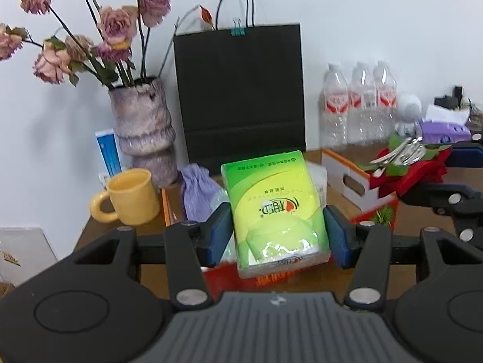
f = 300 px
How far off is the yellow mug @ x=131, y=192 from the green tissue pack @ x=274, y=197? Answer in a sentence. -> It's about 42.7 cm.
How far off is the blue tube @ x=104, y=137 from the black paper bag @ x=241, y=81? Answer in a sentence. -> It's about 33.4 cm.
narrower than 8 cm, the green tissue pack? -> yes
Which object has the greater depth, the green tissue pack or the black paper bag? Answer in a sentence. -> The black paper bag is farther.
Distance from camera: which is greater, the blue tube or the yellow mug? Answer in a sentence. -> The blue tube is farther.
